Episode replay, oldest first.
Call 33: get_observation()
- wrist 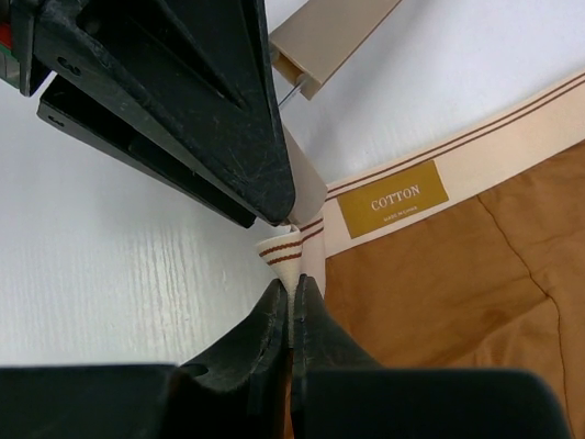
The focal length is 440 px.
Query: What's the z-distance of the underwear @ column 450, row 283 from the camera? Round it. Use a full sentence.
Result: The distance between the lens and the underwear @ column 450, row 283 is 22 centimetres.
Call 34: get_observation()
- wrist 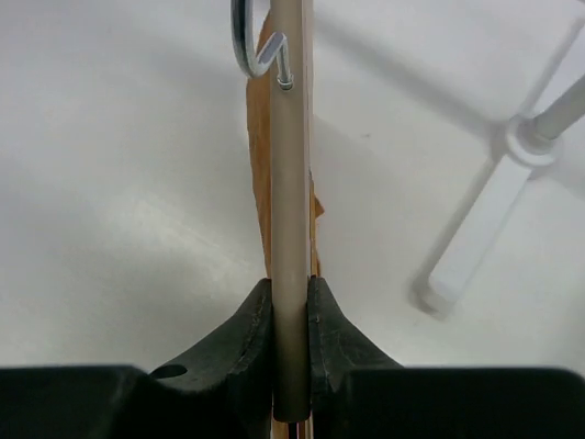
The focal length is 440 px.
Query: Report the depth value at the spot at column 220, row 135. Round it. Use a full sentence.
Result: The spot at column 220, row 135 sits 40 centimetres from the camera.
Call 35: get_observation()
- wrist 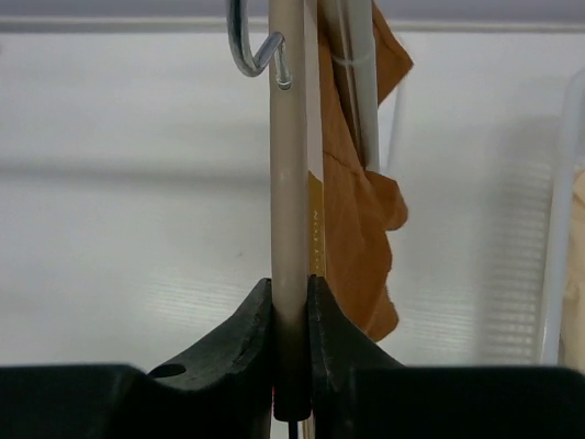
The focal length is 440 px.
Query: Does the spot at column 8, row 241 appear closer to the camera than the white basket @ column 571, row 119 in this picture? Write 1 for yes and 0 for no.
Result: 0
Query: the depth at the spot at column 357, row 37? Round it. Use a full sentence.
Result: The distance between the lens and the spot at column 357, row 37 is 20 centimetres.
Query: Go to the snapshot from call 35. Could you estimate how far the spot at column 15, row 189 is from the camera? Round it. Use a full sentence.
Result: The estimated depth of the spot at column 15, row 189 from the camera is 54 centimetres.
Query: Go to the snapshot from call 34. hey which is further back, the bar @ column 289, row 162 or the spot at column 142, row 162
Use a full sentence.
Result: Comparing the spot at column 142, row 162 and the bar @ column 289, row 162, the more distant object is the spot at column 142, row 162.
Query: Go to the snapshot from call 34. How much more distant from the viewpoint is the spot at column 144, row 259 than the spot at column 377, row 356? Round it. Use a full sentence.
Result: From the viewpoint, the spot at column 144, row 259 is farther than the spot at column 377, row 356 by approximately 28 centimetres.
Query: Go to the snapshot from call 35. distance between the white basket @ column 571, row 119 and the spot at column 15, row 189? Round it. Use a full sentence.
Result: The segment joining the white basket @ column 571, row 119 and the spot at column 15, row 189 has a length of 60 centimetres.
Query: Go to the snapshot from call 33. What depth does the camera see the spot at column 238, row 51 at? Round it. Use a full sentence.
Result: In camera coordinates, the spot at column 238, row 51 has a depth of 13 centimetres.
